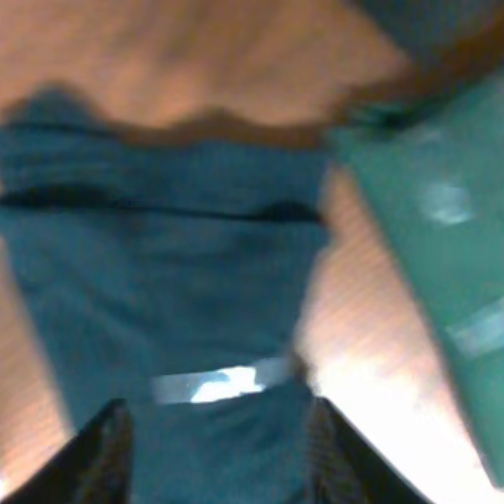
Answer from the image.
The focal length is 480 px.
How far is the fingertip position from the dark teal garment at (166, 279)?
It's 14 cm.

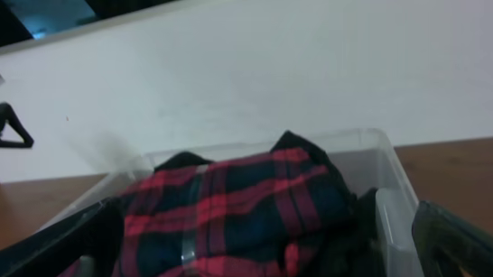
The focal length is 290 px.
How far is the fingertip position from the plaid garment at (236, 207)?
It's 18 cm.

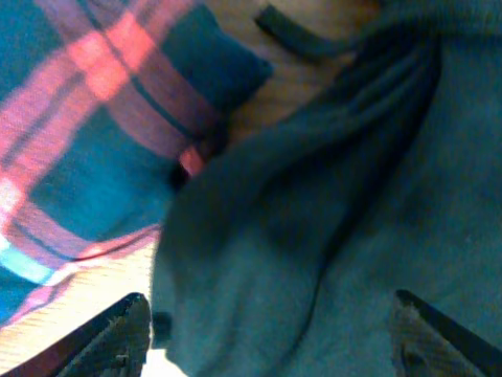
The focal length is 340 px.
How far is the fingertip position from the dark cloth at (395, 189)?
It's 6 cm.

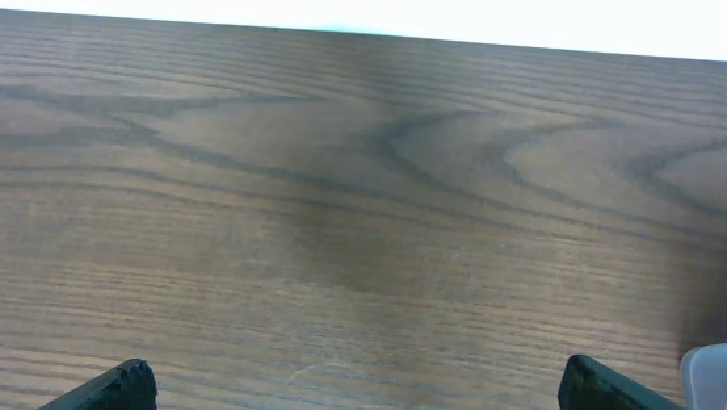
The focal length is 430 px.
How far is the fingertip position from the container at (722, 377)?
It's 28 cm.

